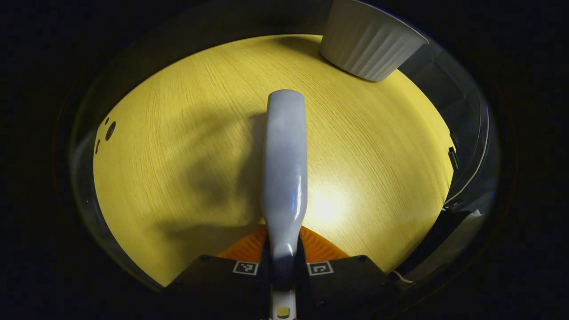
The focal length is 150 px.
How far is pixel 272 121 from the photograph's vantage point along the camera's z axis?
10.7 cm

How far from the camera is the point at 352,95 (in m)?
0.179

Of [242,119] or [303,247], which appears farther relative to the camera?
[242,119]

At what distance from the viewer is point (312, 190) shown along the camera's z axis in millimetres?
131

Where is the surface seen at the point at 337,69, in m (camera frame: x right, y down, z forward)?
(0.100, -0.198, 0.196)

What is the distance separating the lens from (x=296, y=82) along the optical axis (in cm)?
16.5

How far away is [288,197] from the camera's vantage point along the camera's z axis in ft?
0.313

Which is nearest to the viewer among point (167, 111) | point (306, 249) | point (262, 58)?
point (306, 249)

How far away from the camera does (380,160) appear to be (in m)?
0.153

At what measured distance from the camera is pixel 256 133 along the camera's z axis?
5.33 inches

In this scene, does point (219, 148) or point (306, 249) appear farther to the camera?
point (219, 148)

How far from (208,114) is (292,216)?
14.1 cm

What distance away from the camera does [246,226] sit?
112 mm

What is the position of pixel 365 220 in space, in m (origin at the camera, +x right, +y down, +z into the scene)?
(0.093, 0.075, 0.131)

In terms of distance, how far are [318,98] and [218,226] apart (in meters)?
0.198

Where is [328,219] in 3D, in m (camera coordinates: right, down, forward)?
(0.044, 0.063, 0.126)

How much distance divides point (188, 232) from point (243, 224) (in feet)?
0.194

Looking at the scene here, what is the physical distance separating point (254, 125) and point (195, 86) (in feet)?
0.374

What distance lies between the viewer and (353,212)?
5.17 inches

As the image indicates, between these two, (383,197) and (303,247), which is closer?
(303,247)

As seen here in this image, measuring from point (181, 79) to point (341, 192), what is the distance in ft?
0.906

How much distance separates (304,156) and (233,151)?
6.7 cm

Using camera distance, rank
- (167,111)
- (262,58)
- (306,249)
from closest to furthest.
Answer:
(306,249) < (167,111) < (262,58)
